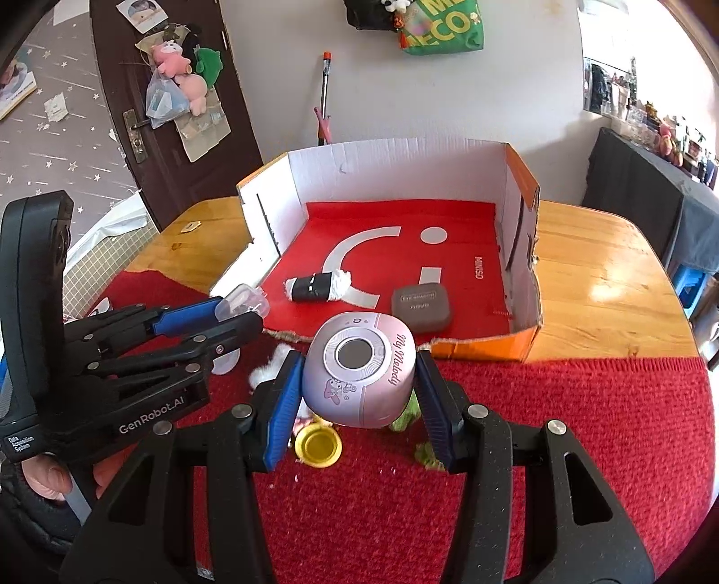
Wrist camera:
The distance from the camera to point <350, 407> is 94 mm.
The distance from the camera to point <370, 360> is 102 mm.
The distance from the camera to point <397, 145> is 291 mm.
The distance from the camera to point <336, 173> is 336 mm.
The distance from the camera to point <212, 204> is 576 mm.
